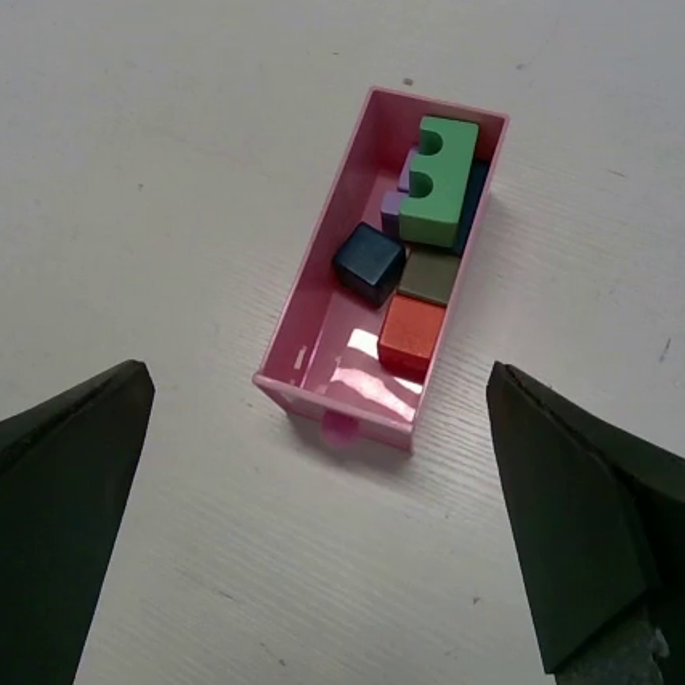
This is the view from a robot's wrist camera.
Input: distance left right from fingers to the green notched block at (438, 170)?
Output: 5.2 centimeters to the right
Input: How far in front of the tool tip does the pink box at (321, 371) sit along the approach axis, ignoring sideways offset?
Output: approx. 11.3 centimeters
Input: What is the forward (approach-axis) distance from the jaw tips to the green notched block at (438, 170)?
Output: approx. 17.1 centimeters
